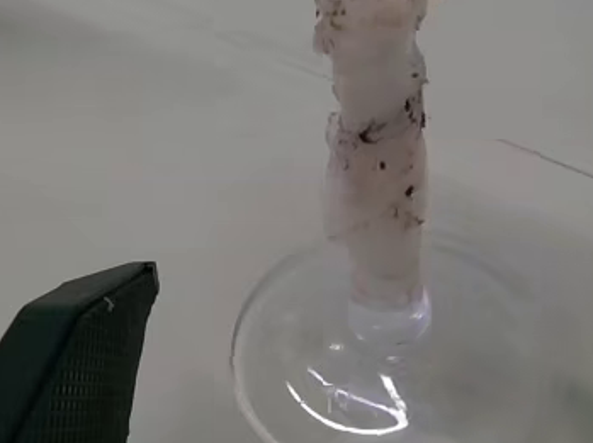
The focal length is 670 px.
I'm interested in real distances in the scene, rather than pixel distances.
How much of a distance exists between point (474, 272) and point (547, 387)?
0.034 metres

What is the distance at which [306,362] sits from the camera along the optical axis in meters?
0.141

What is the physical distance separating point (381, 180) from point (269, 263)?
0.197ft

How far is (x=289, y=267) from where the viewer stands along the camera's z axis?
6.31 inches

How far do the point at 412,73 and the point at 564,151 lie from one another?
4.80 inches

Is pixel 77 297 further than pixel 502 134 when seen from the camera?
No

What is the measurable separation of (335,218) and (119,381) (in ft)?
0.171

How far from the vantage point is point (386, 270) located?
13.0 cm

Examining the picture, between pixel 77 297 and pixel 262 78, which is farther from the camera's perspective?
pixel 262 78

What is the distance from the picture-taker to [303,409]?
133mm

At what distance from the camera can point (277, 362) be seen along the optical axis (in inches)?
5.56

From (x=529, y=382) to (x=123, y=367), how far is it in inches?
3.35

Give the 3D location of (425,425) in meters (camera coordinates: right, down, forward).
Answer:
(0.025, 0.040, 0.129)

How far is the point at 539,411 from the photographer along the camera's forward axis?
12.8 centimetres

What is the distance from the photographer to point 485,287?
0.499ft

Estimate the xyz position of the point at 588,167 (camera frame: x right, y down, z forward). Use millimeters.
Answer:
(86, -16, 193)

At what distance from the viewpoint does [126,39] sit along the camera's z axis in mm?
267

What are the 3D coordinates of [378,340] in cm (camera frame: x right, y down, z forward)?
(1.8, 2.6, 14.4)

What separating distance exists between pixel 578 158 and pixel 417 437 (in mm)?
110

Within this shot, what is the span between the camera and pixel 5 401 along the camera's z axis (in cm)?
6.3
